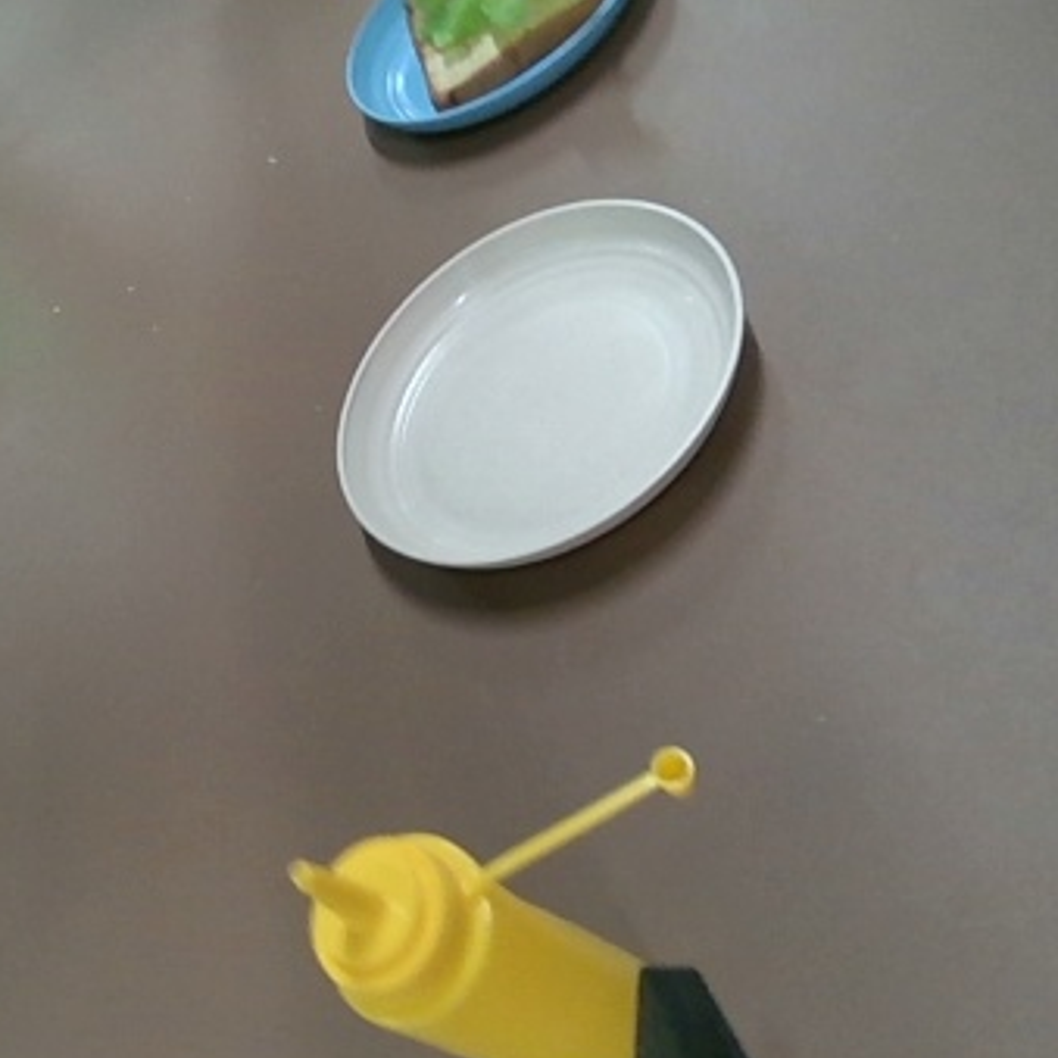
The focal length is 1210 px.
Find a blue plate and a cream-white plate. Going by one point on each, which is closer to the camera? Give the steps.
Blue plate: pixel (388, 85), depth ≈ 74.8 cm
Cream-white plate: pixel (547, 376), depth ≈ 56.0 cm
Depths: 56.0 < 74.8
Closer to the camera: cream-white plate
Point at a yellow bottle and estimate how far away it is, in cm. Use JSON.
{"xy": [432, 950], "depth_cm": 28.0}
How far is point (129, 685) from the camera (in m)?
0.620
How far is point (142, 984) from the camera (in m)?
0.516
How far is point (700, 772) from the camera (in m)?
0.428
